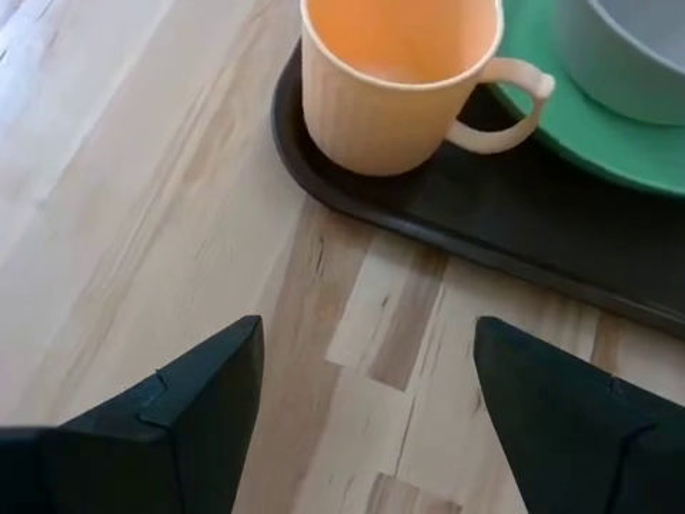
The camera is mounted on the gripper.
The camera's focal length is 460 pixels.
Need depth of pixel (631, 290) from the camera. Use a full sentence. Along the camera's viewing axis, pixel (631, 290) is 25.8 cm out.
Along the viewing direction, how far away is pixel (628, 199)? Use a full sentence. Pixel (628, 199) is at a depth of 27.7 cm.
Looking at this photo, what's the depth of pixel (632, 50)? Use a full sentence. Relative to the camera, pixel (632, 50) sits at a depth of 22.7 cm.
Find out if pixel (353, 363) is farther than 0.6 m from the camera nope
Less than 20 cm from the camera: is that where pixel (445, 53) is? nope
